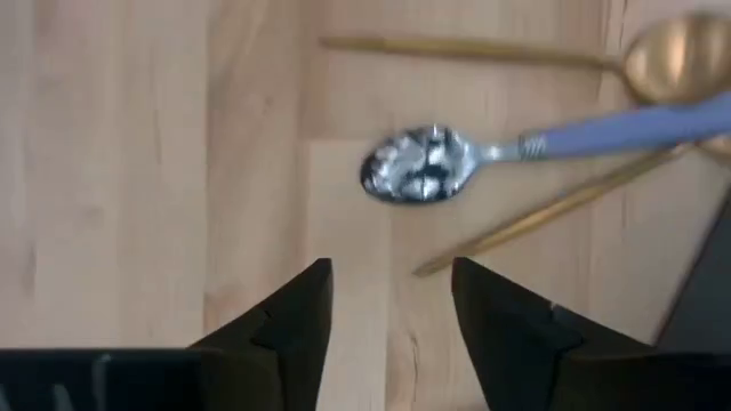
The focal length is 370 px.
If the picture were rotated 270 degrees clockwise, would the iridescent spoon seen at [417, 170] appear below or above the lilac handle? below
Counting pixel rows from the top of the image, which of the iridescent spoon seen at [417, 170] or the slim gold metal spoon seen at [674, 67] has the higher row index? the iridescent spoon
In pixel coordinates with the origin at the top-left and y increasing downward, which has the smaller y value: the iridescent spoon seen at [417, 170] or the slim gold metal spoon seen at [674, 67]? the slim gold metal spoon
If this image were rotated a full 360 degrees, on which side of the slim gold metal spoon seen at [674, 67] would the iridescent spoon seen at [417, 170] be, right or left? left
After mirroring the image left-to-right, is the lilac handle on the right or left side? left
